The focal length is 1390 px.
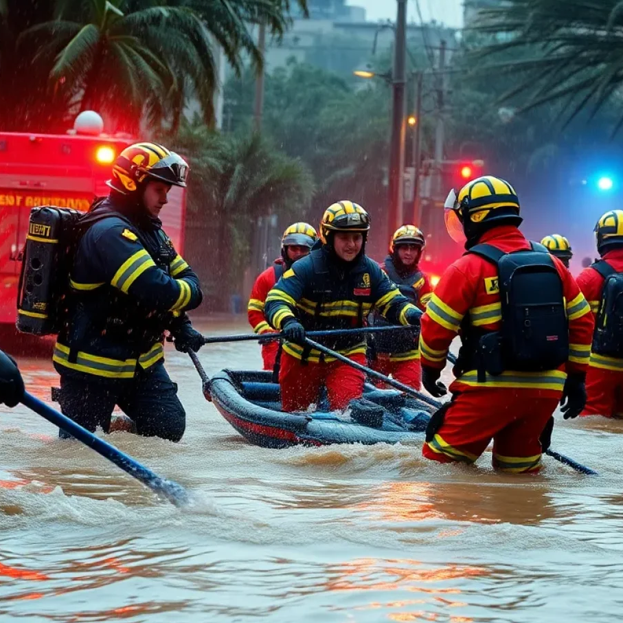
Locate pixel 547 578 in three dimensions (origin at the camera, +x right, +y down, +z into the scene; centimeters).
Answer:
(81, 91, 475)

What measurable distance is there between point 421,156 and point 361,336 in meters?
36.3

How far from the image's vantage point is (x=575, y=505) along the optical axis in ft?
20.5

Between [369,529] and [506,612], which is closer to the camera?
[506,612]

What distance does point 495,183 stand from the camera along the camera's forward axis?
676 cm

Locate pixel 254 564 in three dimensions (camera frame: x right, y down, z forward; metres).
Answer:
(-0.20, 0.89, 4.86)

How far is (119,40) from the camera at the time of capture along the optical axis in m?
26.1

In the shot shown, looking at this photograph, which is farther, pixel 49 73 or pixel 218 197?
pixel 218 197

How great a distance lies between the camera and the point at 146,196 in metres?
7.20

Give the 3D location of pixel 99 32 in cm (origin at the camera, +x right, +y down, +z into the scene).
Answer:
(-392, -516, 2564)

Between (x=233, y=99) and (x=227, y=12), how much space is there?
38437 millimetres

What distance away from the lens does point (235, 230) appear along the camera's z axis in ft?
104

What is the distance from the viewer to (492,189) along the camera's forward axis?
6.69 m

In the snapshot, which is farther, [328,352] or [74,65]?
[74,65]

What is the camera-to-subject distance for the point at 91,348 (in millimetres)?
7050

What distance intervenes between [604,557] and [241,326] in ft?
70.5

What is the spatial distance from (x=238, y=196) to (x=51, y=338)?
16.2m

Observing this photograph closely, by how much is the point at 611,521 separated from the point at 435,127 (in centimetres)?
4894

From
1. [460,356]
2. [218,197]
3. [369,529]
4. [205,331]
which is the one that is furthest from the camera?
[218,197]

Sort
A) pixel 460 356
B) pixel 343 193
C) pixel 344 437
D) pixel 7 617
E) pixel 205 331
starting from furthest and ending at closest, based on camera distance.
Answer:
1. pixel 343 193
2. pixel 205 331
3. pixel 344 437
4. pixel 460 356
5. pixel 7 617

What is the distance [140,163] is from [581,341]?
94.4 inches

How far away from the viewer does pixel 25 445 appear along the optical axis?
7.79m

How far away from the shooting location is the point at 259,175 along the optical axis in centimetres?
3241
